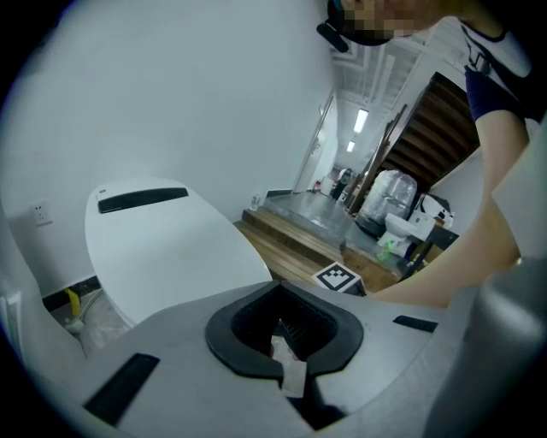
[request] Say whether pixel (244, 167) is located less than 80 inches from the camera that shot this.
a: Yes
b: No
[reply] a
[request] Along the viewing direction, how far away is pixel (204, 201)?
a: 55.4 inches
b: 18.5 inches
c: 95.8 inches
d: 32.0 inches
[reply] b
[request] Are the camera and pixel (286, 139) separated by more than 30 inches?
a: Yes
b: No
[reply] a
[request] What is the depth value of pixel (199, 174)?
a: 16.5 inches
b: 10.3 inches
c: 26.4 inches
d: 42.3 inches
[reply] c
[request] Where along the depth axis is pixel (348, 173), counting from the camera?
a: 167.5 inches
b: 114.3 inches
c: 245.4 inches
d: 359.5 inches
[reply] a
